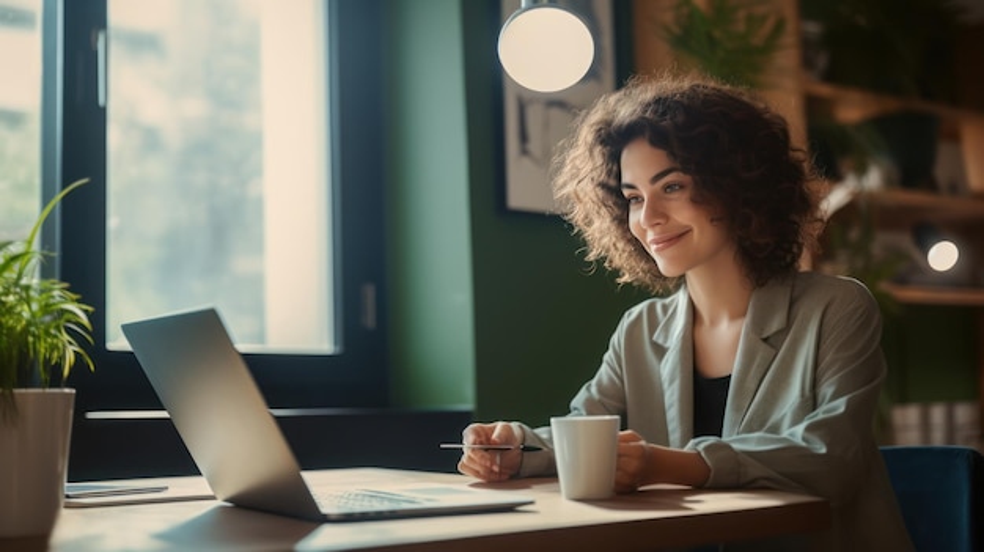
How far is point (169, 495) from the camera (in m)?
1.562
